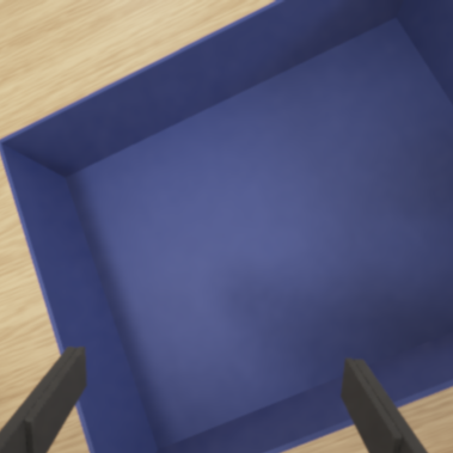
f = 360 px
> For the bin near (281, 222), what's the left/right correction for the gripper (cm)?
The TCP must translate sideways to align with the bin near (281, 222), by 5 centimetres to the right.
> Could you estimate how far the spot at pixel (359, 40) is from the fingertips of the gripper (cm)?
From the end effector fingertips to the spot at pixel (359, 40) it is 28 centimetres.
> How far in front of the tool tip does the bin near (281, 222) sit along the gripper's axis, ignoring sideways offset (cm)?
The forward distance from the fingertips along the tool axis to the bin near (281, 222) is 16 centimetres.
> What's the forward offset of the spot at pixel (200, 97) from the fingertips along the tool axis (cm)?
The along-axis distance from the fingertips to the spot at pixel (200, 97) works out to 18 centimetres.
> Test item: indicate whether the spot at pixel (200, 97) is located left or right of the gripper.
With the gripper as reference, the spot at pixel (200, 97) sits to the left.
